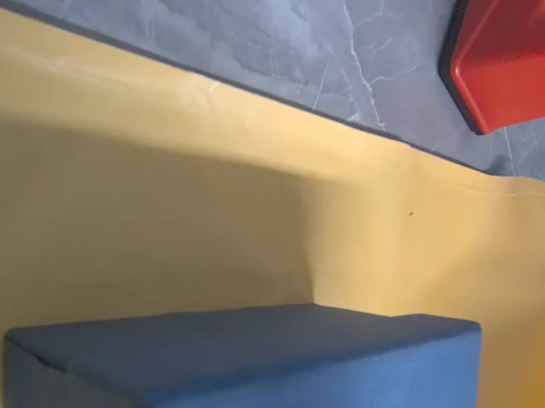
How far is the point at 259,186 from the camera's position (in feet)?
0.626

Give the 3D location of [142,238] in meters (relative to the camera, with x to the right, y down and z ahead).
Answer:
(-0.041, 0.011, 0.157)

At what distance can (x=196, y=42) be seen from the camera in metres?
0.174

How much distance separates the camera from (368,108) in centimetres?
24.2

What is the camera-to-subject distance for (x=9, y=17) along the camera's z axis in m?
0.134

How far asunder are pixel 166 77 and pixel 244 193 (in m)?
0.046

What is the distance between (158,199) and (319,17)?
10.5 centimetres

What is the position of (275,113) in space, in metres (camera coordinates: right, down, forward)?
(0.001, -0.030, 0.197)

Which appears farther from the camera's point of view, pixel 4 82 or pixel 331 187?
pixel 331 187

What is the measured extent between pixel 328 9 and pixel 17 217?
149 mm

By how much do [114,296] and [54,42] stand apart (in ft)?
0.221

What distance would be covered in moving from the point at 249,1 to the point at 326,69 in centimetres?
4.5

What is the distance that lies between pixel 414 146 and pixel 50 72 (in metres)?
0.189

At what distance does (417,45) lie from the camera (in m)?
0.271

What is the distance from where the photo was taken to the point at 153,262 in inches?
6.27

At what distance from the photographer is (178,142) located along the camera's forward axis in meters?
0.167

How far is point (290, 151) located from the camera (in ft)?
0.665

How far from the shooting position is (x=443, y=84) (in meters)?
0.292

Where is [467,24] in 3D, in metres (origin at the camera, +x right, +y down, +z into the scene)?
(0.107, -0.088, 0.285)

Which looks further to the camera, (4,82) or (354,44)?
(354,44)
